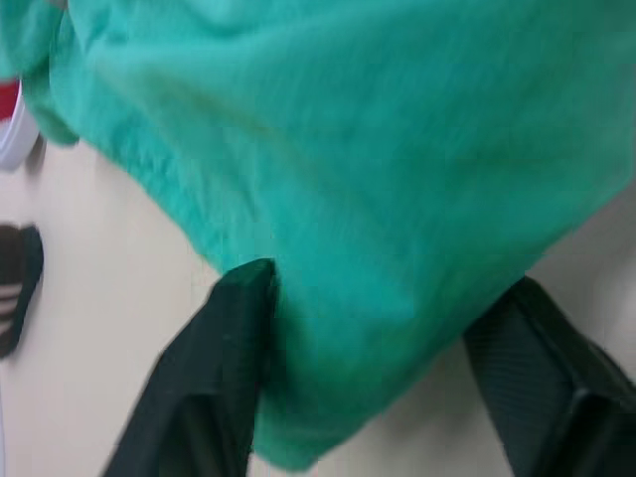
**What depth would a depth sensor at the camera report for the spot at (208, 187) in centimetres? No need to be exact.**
approx. 11 cm

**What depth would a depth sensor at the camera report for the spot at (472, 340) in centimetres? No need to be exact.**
approx. 7 cm

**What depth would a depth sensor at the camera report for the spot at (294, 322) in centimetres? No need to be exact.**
approx. 8 cm

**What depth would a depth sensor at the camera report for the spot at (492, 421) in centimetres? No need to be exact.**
approx. 7 cm

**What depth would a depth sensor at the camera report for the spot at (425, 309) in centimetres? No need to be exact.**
approx. 6 cm

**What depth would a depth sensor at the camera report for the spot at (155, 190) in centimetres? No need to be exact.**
approx. 14 cm

